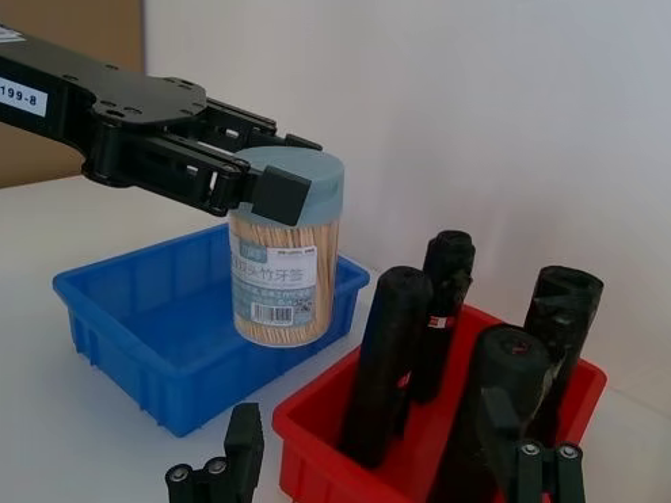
[request] So which is further, point (244, 124) or point (338, 172)?
[reply] Point (244, 124).
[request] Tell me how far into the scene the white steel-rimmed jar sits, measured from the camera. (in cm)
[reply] No white steel-rimmed jar visible.
